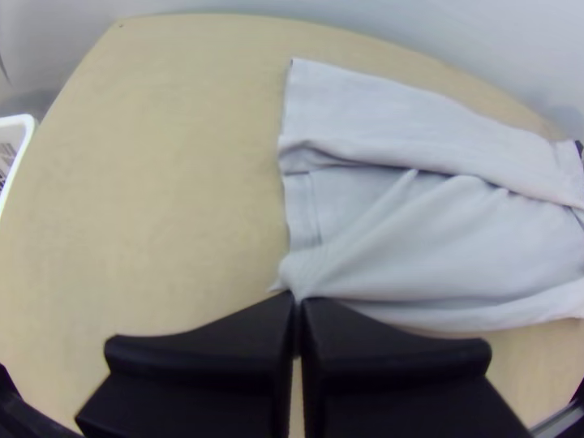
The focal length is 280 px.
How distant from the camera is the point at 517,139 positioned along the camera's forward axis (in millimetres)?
326

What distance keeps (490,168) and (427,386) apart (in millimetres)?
335

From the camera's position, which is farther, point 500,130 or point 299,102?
point 500,130

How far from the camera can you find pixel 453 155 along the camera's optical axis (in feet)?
0.873

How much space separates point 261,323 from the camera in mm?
67

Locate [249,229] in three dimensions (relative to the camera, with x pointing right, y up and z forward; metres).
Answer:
(-0.034, -0.008, 0.224)

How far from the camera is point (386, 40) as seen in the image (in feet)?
1.328

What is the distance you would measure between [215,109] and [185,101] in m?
0.037

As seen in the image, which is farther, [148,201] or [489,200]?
[489,200]

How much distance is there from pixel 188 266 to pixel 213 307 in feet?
0.124

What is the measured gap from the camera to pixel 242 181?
0.786 ft

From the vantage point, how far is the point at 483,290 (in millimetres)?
194

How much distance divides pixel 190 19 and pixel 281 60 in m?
0.183

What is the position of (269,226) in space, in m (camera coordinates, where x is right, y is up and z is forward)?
(-0.018, -0.006, 0.228)

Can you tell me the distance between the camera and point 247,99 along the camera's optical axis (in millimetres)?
278

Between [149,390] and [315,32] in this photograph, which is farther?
[315,32]

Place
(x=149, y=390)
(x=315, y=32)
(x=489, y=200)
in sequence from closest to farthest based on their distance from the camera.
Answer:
(x=149, y=390) < (x=489, y=200) < (x=315, y=32)

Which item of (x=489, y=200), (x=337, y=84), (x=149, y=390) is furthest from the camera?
(x=337, y=84)

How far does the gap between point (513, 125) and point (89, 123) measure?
650mm

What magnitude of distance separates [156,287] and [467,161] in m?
0.335

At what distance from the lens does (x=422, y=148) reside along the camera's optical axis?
0.260 m

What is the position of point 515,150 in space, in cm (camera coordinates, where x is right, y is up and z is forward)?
(33.8, 10.6, 31.5)

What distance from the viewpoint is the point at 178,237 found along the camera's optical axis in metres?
0.212
